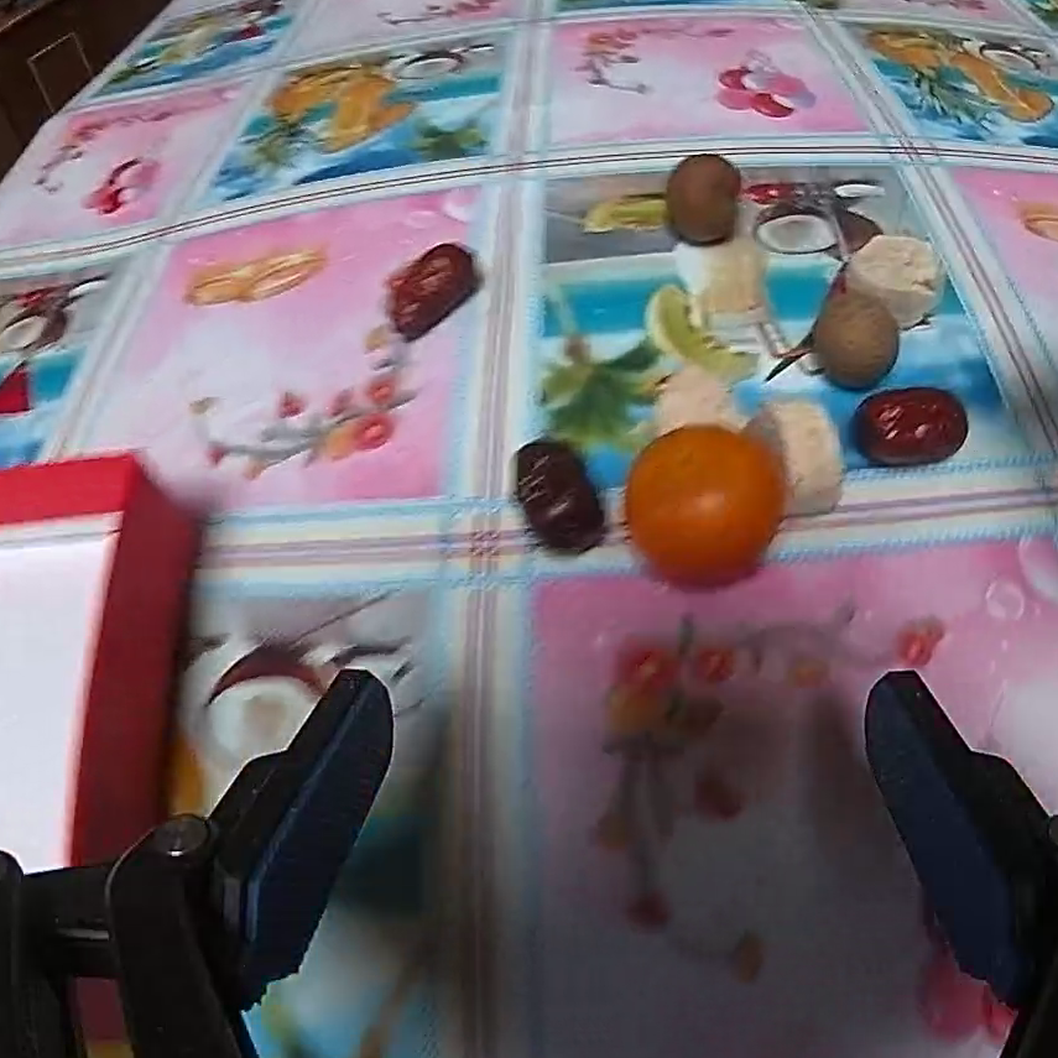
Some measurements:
Which side edge of the image is the red-rimmed white cardboard tray at column 8, row 646 close to, right or left? left
Of two statements, 'the orange fruit at column 702, row 495 is left of the centre' and 'the orange fruit at column 702, row 495 is right of the centre', which is true, the first or the second? the second
